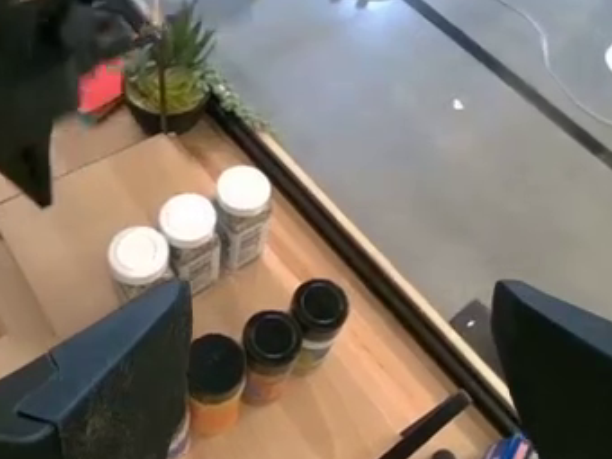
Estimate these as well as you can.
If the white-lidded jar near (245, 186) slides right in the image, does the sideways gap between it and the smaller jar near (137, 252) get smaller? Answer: No.
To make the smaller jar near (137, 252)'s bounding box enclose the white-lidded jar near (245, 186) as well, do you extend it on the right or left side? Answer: Right.
